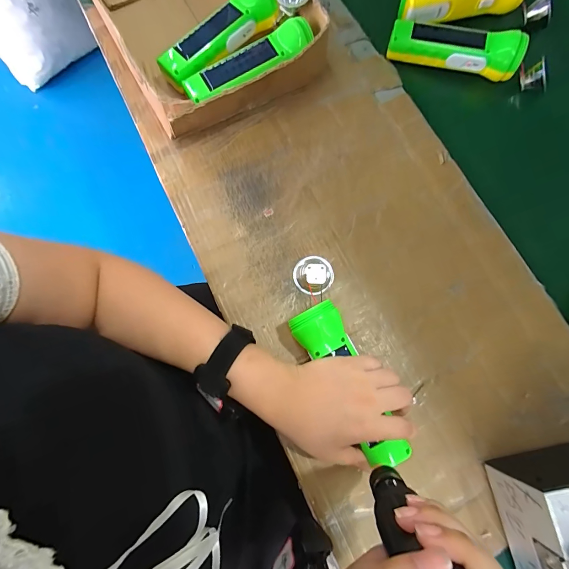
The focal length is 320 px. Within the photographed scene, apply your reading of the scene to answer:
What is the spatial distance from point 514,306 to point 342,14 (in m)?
0.458

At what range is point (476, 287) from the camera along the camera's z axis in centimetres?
36.1

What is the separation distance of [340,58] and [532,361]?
0.442m

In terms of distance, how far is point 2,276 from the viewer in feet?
0.684

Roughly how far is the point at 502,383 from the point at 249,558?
13.38 inches

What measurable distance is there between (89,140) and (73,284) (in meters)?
1.473

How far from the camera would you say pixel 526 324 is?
35.2cm

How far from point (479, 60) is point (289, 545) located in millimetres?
590

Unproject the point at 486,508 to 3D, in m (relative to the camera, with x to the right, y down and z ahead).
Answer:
(0.197, 0.219, 0.312)

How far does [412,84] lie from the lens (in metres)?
0.473

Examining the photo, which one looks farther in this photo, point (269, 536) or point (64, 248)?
point (269, 536)

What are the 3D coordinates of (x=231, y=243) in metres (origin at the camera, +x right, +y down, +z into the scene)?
(-0.062, -0.048, 0.375)

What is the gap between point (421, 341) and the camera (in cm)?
35.0

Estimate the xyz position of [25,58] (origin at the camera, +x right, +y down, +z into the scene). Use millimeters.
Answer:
(-932, -812, 1153)

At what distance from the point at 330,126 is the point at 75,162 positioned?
1.559 m

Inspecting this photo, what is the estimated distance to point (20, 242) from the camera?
0.834 ft

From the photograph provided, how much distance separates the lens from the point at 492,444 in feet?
1.066

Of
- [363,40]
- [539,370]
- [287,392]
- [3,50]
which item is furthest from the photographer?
[3,50]

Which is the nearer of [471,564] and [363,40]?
[471,564]

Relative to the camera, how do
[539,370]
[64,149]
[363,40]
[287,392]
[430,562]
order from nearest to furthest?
[430,562] → [287,392] → [539,370] → [363,40] → [64,149]

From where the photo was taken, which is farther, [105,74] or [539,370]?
[105,74]

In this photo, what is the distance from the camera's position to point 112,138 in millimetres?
1432

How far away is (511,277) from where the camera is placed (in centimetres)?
36.3
